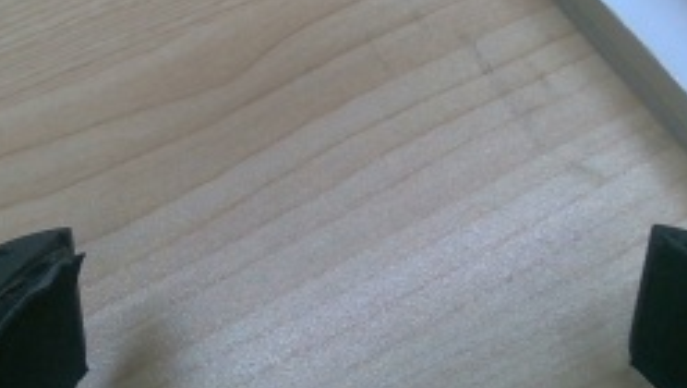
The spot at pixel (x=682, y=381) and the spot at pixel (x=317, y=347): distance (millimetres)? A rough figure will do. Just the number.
56

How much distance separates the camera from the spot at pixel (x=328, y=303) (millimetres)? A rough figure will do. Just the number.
111

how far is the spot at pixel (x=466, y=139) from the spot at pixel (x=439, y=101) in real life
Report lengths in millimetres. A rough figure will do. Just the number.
11

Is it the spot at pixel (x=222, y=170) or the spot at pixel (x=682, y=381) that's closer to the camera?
spot at pixel (x=682, y=381)

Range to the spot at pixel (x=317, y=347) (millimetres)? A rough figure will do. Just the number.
108

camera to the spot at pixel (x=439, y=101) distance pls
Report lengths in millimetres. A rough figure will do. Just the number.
129

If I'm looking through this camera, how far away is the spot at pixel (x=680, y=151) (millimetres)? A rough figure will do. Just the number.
123

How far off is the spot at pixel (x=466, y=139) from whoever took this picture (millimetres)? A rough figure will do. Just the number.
125

